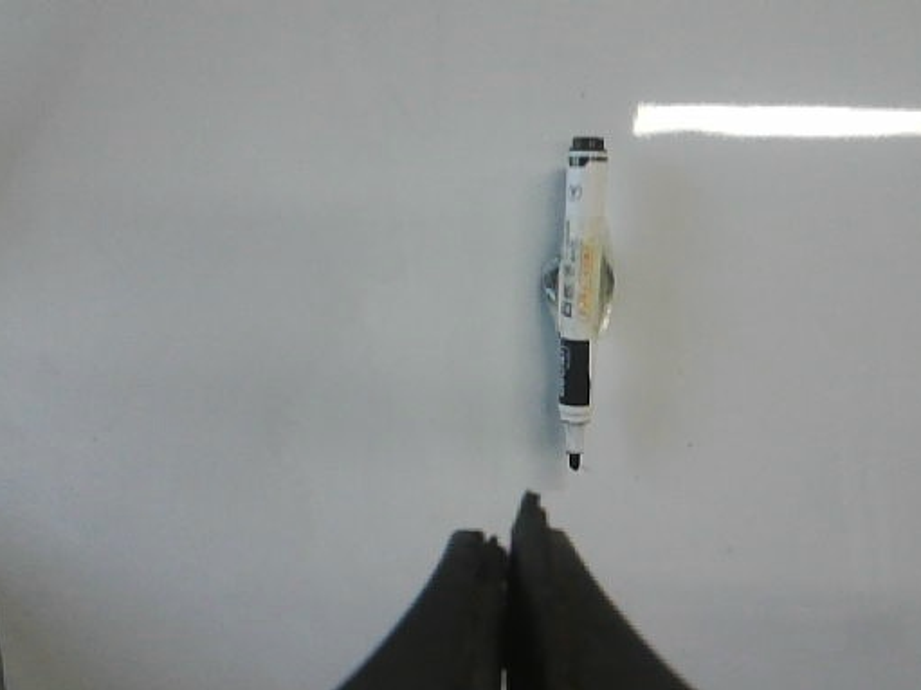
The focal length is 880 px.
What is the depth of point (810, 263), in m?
0.37
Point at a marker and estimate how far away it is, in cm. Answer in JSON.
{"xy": [581, 253], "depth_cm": 35.1}
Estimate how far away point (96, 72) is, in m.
0.37
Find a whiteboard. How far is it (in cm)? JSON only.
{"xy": [253, 233], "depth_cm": 38.0}
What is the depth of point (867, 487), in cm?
39.0
